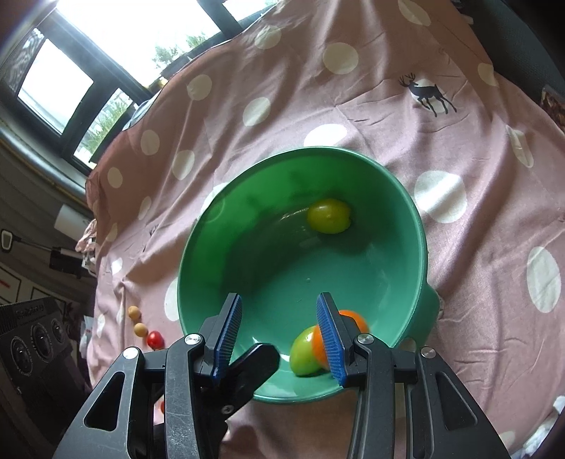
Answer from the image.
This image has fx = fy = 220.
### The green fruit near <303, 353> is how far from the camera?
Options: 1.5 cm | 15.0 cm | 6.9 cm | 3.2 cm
15.0 cm

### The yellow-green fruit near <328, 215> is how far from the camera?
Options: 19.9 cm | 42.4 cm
19.9 cm

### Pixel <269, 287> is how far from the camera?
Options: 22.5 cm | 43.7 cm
22.5 cm

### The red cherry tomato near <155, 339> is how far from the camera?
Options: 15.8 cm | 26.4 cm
26.4 cm

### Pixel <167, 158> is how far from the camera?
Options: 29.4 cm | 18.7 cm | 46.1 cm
46.1 cm

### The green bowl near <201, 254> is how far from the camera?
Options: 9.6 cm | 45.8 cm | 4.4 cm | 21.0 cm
21.0 cm

